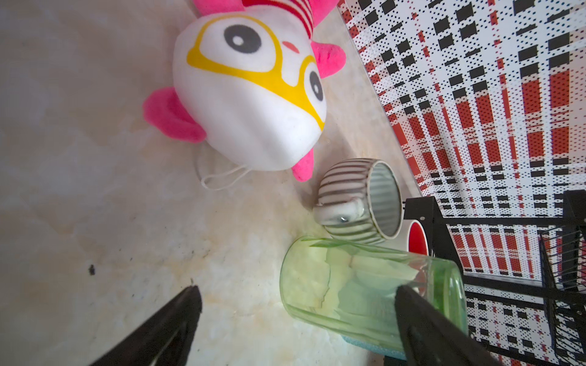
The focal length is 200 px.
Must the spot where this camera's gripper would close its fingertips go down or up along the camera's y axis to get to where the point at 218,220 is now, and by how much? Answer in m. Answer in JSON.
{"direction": "up", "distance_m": 0.020}

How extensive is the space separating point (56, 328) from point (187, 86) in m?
0.14

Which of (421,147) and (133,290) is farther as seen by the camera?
(421,147)

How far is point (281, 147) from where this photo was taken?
14.3cm

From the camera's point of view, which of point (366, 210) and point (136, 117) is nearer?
point (136, 117)

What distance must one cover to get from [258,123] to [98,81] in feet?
0.34

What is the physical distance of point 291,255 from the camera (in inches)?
8.32

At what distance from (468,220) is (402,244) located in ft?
1.98

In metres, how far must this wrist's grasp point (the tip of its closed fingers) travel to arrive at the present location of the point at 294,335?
0.15

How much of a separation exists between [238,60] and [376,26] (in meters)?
0.43

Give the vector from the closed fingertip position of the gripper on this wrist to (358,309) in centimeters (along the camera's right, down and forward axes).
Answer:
(4.6, 3.8, 5.7)

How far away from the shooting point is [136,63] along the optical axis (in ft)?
0.47

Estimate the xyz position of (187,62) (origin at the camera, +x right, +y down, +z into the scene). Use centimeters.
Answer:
(-6.4, -6.5, 12.1)

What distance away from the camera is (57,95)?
0.382 feet

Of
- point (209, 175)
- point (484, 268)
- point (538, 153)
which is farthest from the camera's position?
point (484, 268)

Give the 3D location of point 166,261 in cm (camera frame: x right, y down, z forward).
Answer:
(-8.9, 5.2, 14.2)

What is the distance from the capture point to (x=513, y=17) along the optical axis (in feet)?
1.10

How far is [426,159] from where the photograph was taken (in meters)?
0.59

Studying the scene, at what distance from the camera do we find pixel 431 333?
7.0cm

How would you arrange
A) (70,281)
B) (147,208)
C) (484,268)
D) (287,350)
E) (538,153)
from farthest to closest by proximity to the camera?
1. (484,268)
2. (538,153)
3. (287,350)
4. (147,208)
5. (70,281)

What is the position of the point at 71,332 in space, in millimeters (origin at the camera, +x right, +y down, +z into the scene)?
(-118, 75, 108)

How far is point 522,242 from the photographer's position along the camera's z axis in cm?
63.3

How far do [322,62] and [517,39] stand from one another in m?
0.41

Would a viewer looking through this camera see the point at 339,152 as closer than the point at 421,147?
Yes

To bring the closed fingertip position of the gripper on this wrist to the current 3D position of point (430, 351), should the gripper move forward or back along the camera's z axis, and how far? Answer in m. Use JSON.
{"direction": "back", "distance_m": 0.024}

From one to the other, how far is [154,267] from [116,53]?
0.449 ft

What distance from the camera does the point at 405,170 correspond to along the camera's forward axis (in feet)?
1.70
